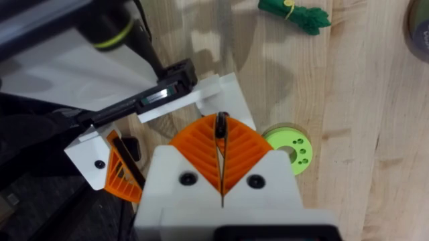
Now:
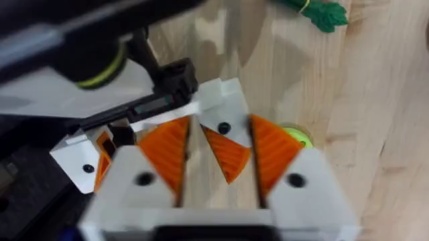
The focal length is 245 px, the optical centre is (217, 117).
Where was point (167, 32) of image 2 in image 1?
[167, 45]
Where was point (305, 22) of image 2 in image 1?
[293, 28]
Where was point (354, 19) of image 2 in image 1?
[337, 22]
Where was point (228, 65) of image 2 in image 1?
[225, 69]
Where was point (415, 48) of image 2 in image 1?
[395, 44]
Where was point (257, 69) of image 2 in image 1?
[252, 74]
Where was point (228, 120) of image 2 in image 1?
[228, 110]
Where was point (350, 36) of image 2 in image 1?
[335, 37]
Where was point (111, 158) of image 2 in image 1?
[121, 156]
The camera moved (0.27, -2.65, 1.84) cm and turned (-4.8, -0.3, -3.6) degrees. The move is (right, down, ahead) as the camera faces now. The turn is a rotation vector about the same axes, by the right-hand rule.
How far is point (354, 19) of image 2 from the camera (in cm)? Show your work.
Same point in image 1: (337, 22)
Lens distortion: small
Without the rotation = (337, 22) rotated by (4.8, 0.3, 3.6) degrees = (350, 5)
Disparity in y = 5 - 19 = -14 px
Pixels from centre = 5 - 117 = -112 px
Depth = (focal length × move down - pixels from centre × move ahead) / disparity = (245 × (-2.65) - (-112) × 1.84) / (-14) = (-649.25 - (-206.08)) / (-14) = -443.17 / (-14) = 31.7 cm
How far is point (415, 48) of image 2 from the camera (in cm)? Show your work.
Same point in image 1: (395, 44)
Lens distortion: small
Without the rotation = (395, 44) rotated by (4.8, 0.3, 3.6) degrees = (407, 33)
Disparity in y = 33 - 48 = -15 px
Pixels from centre = 33 - 117 = -84 px
Depth = (focal length × move down - pixels from centre × move ahead) / disparity = (245 × (-2.65) - (-84) × 1.84) / (-15) = (-649.25 - (-154.56)) / (-15) = -494.69 / (-15) = 33.0 cm
